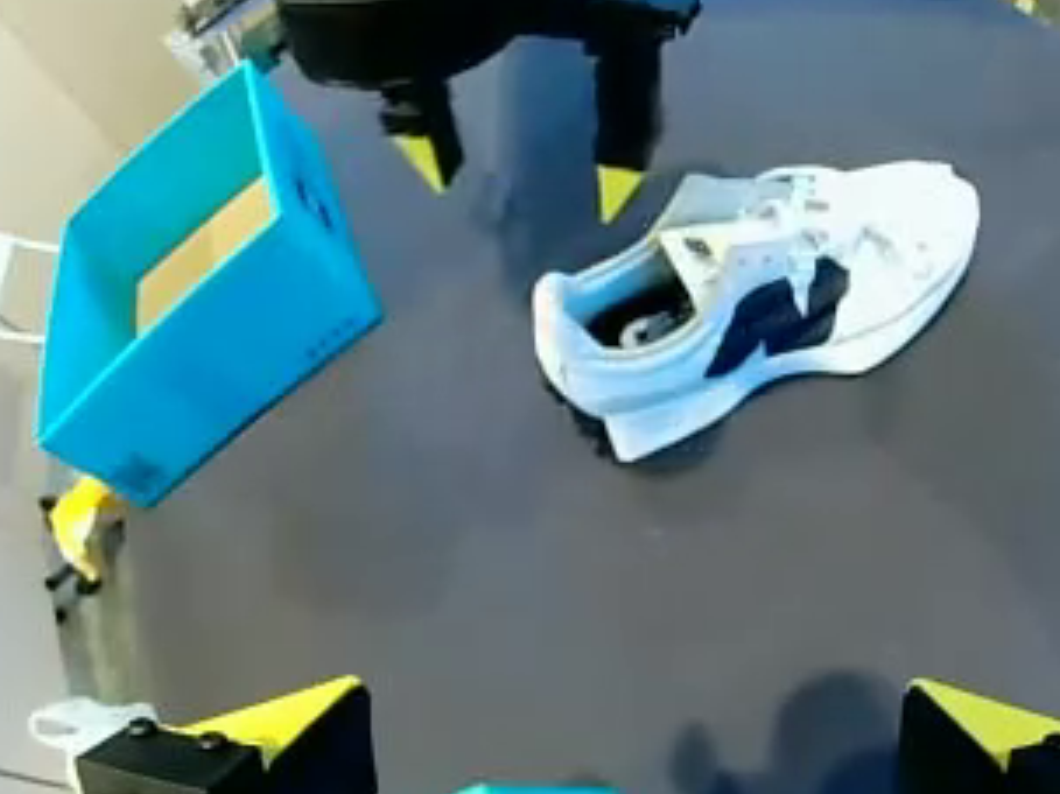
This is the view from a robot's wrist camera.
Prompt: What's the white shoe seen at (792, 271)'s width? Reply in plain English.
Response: The width of the white shoe seen at (792, 271) is 0.122 m.

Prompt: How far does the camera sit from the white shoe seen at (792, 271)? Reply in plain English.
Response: The camera is separated from the white shoe seen at (792, 271) by 0.392 m.

